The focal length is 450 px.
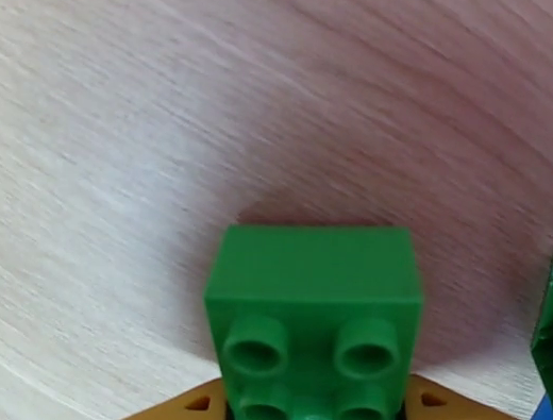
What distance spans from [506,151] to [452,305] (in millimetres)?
35

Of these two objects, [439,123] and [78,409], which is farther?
[78,409]

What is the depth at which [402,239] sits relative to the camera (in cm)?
7.3

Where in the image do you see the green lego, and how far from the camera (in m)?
[315, 313], 0.064 m

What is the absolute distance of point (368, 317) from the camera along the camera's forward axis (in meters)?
0.063

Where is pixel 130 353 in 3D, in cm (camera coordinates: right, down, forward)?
(-3.8, 3.7, 10.6)

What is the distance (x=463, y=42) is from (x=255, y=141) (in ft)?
0.121

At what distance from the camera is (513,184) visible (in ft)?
0.232

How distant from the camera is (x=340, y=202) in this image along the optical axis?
7.7cm

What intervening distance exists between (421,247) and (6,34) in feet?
0.290

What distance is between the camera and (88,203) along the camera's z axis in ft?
0.275

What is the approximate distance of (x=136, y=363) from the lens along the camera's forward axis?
108 mm

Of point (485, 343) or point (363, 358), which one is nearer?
point (363, 358)

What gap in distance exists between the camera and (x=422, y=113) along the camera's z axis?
0.067m

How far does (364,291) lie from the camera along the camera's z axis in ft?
0.208

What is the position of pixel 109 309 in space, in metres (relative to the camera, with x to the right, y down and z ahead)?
(-0.040, 0.024, 0.099)

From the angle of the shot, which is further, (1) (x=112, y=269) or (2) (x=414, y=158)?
(1) (x=112, y=269)

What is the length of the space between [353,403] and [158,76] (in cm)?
6.2
